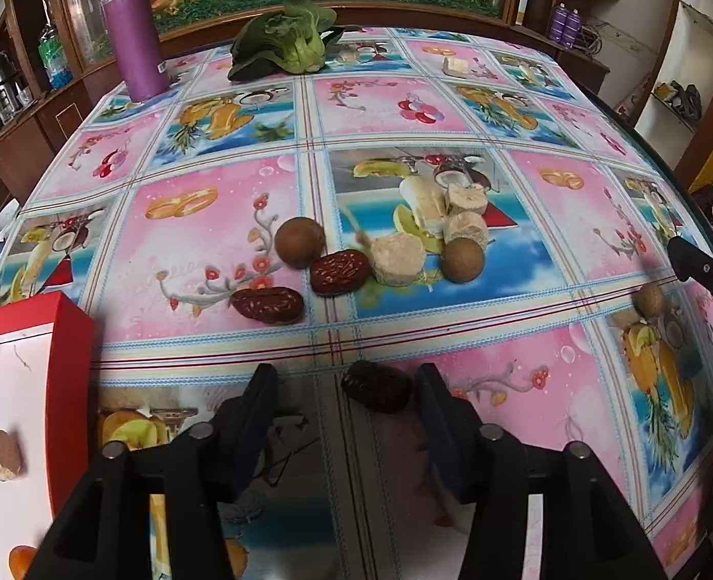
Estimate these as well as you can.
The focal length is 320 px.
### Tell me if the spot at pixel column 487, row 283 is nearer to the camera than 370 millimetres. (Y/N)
Y

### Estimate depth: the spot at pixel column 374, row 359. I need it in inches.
Approx. 5.1 inches

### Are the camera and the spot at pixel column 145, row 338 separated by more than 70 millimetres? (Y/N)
Y

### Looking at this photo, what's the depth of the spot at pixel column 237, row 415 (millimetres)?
Approx. 84 millimetres

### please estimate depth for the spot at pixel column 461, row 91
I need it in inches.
Approx. 11.1 inches

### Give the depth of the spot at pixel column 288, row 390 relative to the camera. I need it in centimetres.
Approx. 12.1 centimetres

